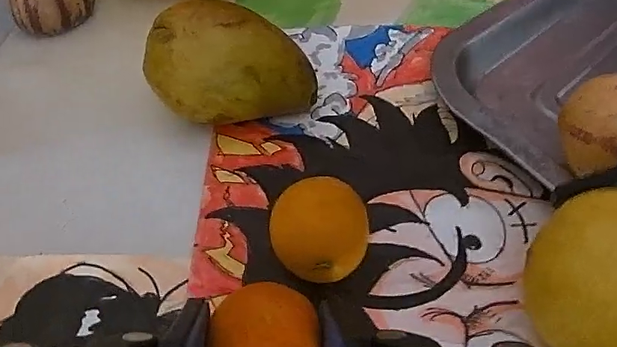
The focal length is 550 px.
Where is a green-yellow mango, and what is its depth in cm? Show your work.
Position in the image: (226, 60)
Opposite edges: (143, 69), (301, 50)
Apparent span = √((301 − 143)² + (69 − 50)²) = 159 px
True span ≈ 6.5 cm
Depth = focal length × true span ÷ apparent span = 550 × 6.5 ÷ 159 = 22.5 cm
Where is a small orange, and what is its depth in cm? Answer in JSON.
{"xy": [263, 337], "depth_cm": 14.0}
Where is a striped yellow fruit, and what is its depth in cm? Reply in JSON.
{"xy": [611, 120], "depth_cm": 16.5}
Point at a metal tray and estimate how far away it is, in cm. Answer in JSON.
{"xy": [521, 42], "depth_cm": 25.2}
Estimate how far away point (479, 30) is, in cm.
24.3
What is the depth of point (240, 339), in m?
0.141
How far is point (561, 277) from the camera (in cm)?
13.6
